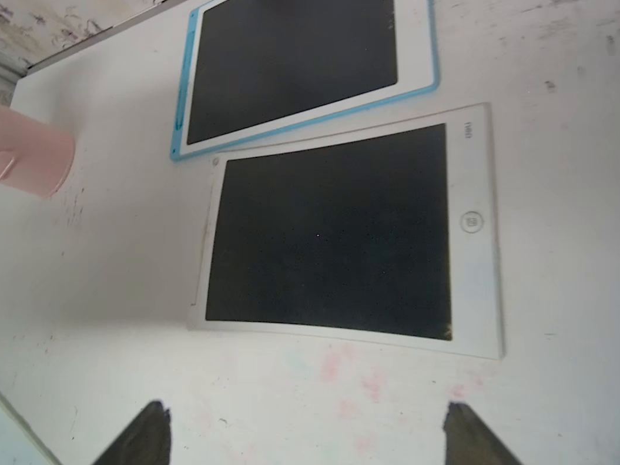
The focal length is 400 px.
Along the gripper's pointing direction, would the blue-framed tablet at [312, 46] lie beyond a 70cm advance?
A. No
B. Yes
A. No
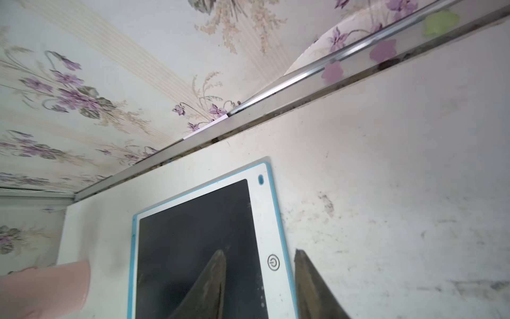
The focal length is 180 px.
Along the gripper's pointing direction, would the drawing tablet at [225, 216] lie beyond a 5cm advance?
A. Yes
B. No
A. Yes
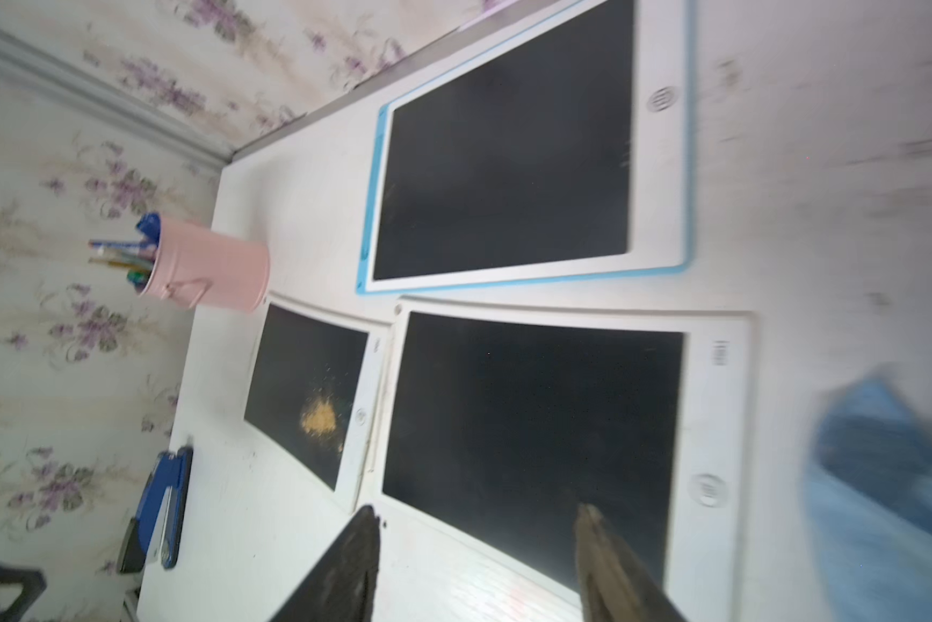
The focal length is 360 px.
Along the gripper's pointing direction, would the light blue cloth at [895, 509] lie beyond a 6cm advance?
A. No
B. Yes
A. No
